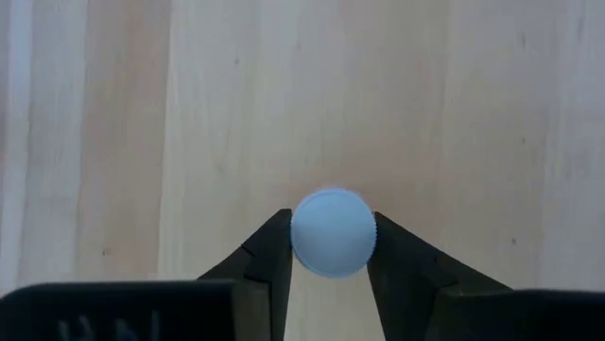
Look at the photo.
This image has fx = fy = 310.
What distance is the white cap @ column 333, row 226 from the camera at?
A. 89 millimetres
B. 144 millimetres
A

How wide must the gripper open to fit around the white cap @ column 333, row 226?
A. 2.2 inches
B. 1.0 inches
B

